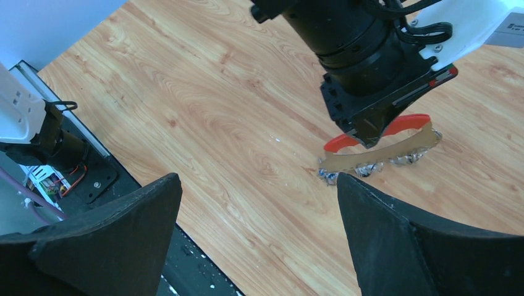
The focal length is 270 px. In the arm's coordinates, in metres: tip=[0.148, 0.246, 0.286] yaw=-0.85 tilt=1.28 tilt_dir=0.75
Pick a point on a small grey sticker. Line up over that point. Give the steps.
Small grey sticker: pixel (510, 25)
Where the gripper would land: (277, 228)
Gap right in the picture ≈ 0.176 m
Gap up in the picture ≈ 0.104 m
Picture right, in the arm's axes = (cos(yaw), sin(yaw)) = (cos(-0.85), sin(-0.85)) = (0.660, -0.751)
Picture up, in the arm's axes = (-sin(yaw), cos(yaw)) = (0.751, 0.660)
Move = gap right · picture right + gap up · picture up = 0.176 · (0.660, -0.751) + 0.104 · (0.751, 0.660) = (0.194, -0.064) m
Target = tip + move = (0.148, 0.246) + (0.194, -0.064) = (0.342, 0.182) m
Distance to move = √(0.194² + (-0.064)²) = 0.204 m
Lined up before the move (within 0.02 m)? 0.204 ≥ 0.02, so no
